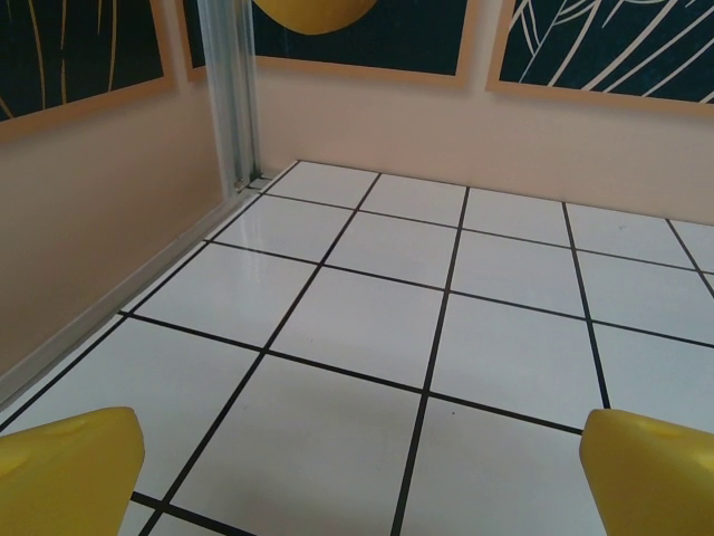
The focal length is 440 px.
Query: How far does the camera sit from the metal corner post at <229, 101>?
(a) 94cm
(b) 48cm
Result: b
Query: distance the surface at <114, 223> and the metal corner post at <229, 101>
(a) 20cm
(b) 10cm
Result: a
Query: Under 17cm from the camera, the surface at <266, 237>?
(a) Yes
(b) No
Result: b
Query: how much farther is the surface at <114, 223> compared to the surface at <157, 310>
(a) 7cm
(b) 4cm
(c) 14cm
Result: a
